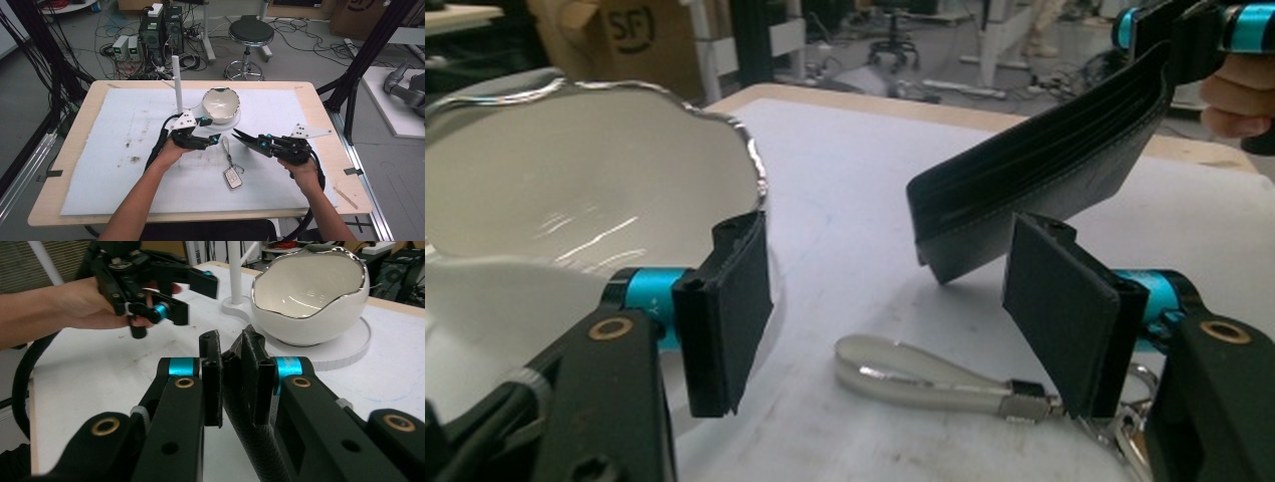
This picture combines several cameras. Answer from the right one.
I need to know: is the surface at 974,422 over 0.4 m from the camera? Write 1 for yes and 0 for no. 0
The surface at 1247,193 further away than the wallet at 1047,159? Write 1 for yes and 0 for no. 1
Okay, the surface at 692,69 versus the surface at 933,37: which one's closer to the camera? surface at 692,69
